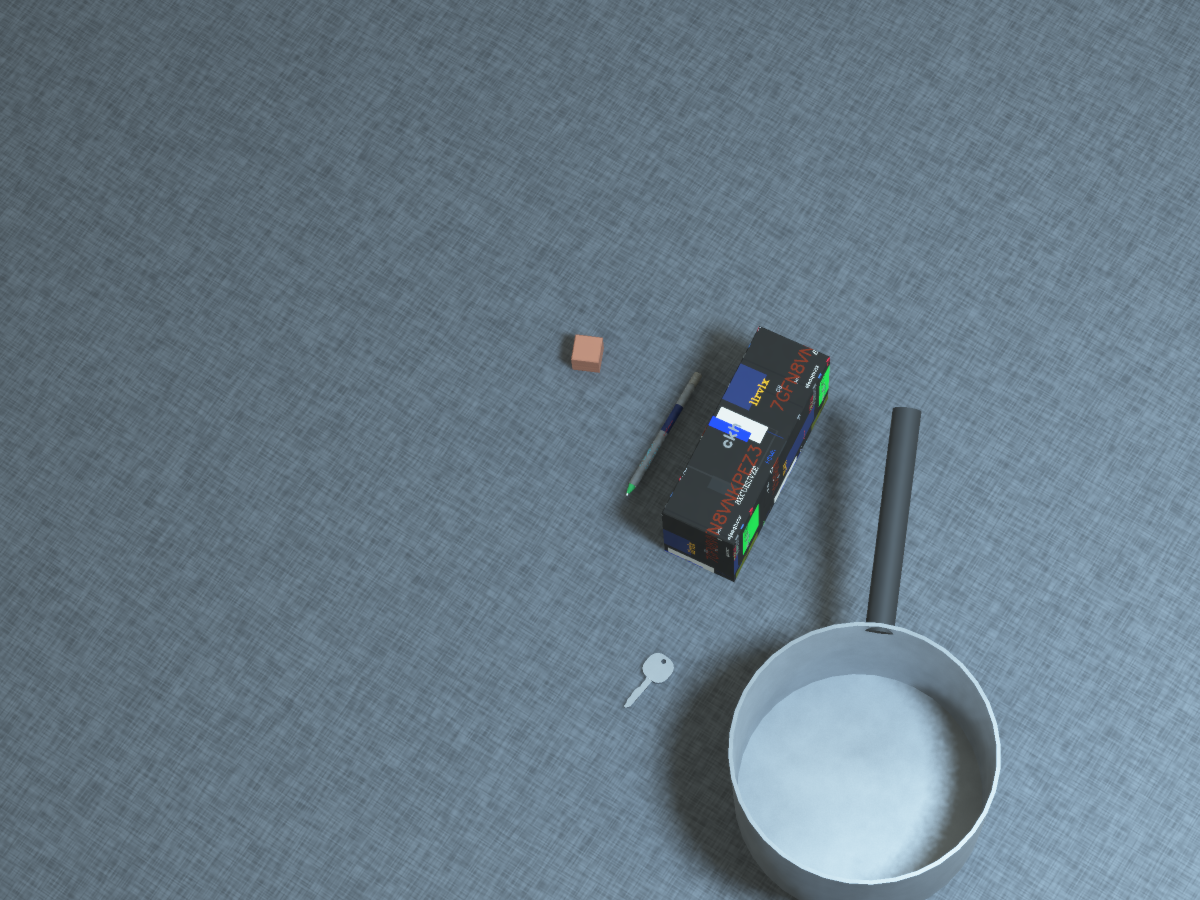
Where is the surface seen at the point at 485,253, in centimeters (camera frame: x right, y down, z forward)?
(-9.5, -16.3, 256.8)

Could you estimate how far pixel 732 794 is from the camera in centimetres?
238.9

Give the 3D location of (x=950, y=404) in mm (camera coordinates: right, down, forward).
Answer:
(283, -37, 2499)

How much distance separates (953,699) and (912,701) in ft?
0.155

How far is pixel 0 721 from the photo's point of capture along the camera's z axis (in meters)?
2.438

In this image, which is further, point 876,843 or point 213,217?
point 213,217

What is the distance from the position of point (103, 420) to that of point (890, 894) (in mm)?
754

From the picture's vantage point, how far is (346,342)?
2.544 m

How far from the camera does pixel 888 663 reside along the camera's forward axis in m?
2.382

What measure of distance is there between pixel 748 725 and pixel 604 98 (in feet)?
1.889

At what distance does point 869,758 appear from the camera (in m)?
2.390

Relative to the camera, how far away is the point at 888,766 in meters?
2.387

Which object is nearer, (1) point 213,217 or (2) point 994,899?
(2) point 994,899

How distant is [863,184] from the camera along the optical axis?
101.39 inches

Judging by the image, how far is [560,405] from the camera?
8.251 feet

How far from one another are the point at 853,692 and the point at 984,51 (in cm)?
57.8
